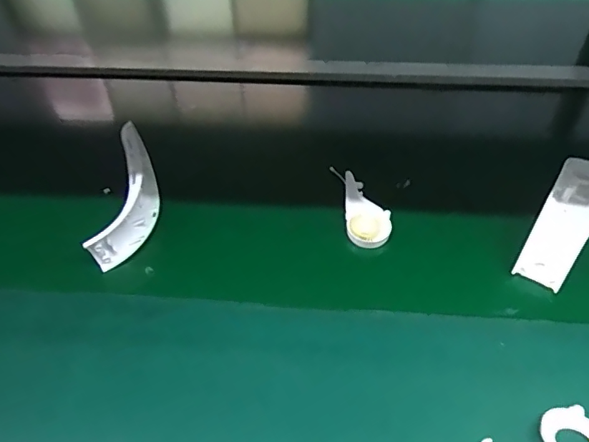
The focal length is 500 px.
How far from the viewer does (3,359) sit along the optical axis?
1.405 ft

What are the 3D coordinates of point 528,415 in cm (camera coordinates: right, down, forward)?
(17.6, 14.6, 37.5)

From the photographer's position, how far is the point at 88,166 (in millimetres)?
1592

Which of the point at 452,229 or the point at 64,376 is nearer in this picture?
the point at 64,376

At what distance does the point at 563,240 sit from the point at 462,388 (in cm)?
18.1

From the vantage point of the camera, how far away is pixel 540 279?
0.472 m

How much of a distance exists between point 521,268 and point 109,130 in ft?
4.376

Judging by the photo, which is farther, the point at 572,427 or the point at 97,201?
the point at 97,201

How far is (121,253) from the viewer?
20.03 inches

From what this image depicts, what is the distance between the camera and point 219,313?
0.446m

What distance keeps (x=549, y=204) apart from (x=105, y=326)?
429mm

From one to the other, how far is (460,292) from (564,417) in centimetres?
15.6

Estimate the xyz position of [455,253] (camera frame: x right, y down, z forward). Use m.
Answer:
(0.162, 0.032, 0.502)

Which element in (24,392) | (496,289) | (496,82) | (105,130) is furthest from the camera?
(105,130)

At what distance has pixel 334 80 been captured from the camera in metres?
0.757

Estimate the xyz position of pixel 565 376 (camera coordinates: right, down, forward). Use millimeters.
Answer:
(214, 123, 395)

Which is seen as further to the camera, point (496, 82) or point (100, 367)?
point (496, 82)

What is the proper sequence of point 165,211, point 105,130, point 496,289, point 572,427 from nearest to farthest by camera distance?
point 572,427
point 496,289
point 165,211
point 105,130

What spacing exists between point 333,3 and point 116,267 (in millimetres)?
909

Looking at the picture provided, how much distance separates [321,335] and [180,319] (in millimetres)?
126

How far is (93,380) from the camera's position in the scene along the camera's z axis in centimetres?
41.7

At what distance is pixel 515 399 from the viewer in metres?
0.385

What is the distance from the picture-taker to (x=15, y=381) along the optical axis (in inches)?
16.59
